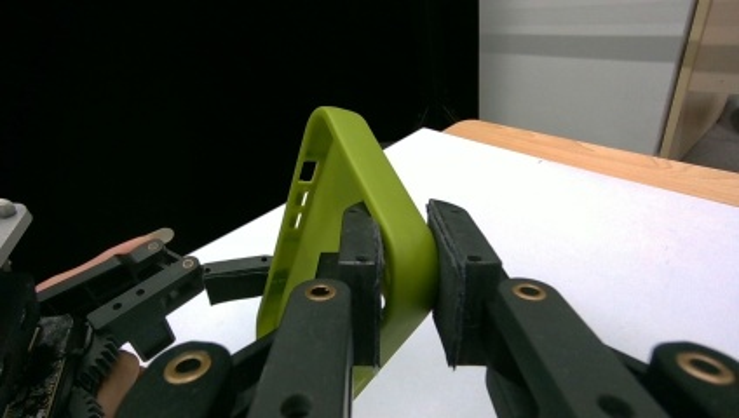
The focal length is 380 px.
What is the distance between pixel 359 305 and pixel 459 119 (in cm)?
158.3

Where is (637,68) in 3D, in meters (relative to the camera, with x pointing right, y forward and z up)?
(0.870, 1.209, 0.455)

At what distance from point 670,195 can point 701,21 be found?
108.9cm

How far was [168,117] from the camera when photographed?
91.4 cm

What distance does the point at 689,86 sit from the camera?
115.0 centimetres

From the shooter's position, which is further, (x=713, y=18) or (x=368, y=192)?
(x=713, y=18)

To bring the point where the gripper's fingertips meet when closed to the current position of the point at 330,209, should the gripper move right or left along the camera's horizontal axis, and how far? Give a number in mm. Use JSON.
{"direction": "left", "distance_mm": 25}

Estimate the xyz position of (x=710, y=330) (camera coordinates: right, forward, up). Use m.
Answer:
(0.218, 0.239, -0.077)

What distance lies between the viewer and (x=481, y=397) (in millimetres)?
233

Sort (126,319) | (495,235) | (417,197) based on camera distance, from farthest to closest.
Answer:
(417,197), (495,235), (126,319)

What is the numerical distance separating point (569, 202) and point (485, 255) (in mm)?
338

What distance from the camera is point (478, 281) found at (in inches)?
3.02

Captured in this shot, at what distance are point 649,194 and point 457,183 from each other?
18.4cm

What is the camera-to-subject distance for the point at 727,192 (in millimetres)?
365

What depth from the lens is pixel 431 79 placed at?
4.802 feet

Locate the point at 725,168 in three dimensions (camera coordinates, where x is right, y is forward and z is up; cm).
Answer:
(126.5, 132.6, 14.6)

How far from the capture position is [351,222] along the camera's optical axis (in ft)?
0.311

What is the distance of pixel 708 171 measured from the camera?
397mm

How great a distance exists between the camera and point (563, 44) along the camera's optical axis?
52.70 inches

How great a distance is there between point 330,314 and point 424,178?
40.8cm

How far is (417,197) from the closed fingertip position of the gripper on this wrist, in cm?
32.2

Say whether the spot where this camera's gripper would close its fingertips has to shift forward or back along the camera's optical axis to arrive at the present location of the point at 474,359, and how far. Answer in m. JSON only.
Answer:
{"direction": "back", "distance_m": 0.031}

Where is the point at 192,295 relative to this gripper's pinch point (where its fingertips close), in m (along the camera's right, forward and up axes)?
(-0.095, 0.072, -0.034)

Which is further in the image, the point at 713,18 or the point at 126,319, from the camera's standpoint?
the point at 713,18

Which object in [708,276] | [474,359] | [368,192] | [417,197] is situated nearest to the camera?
[474,359]

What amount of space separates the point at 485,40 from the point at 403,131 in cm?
51.4
